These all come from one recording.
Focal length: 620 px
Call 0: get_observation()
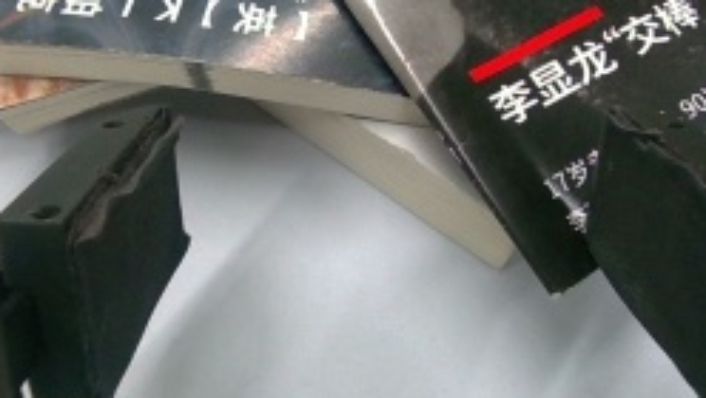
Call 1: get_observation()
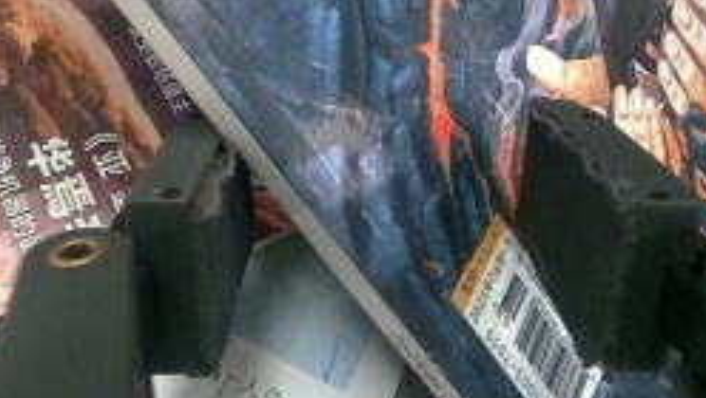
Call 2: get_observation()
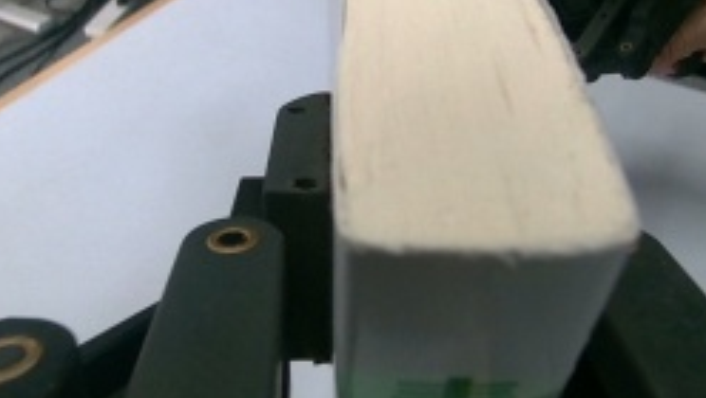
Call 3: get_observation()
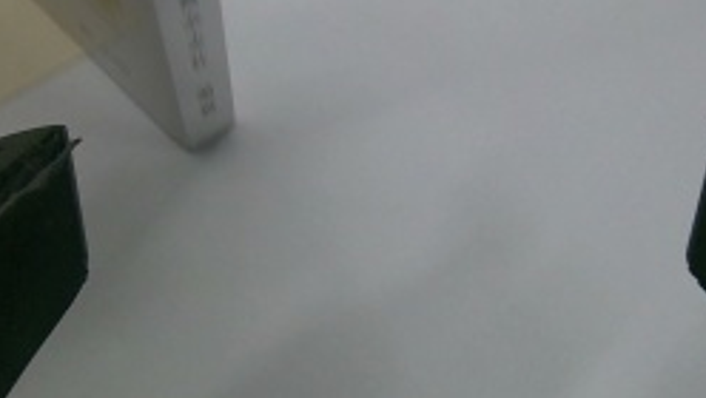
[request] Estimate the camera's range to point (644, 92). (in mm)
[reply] 191
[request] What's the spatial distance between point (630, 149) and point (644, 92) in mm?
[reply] 24
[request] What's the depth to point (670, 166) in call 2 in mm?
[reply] 426
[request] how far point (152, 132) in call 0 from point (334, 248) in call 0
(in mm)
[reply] 48
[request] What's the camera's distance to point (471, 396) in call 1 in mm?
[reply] 103
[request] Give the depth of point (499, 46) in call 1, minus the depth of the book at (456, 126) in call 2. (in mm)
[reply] 49
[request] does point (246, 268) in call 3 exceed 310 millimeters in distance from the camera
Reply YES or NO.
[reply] NO.
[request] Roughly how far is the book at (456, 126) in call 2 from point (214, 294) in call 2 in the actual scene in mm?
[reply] 32
